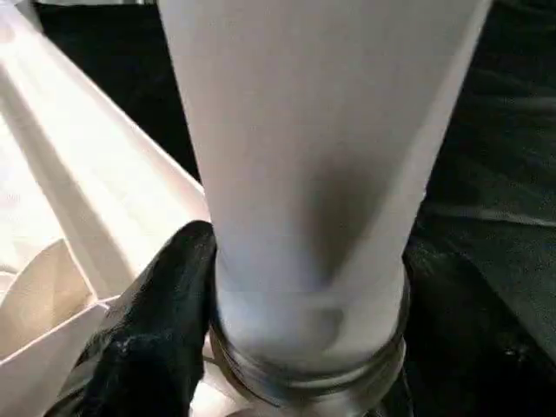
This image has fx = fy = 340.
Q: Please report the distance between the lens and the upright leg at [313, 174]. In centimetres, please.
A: About 4.9 cm
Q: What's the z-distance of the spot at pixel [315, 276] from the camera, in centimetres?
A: About 6.3 cm
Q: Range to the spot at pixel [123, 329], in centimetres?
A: About 6.2 cm
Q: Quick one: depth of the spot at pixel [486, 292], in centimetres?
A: About 6.9 cm
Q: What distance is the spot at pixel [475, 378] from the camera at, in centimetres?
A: About 6.5 cm
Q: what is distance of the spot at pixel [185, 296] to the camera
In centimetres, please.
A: About 7.1 cm
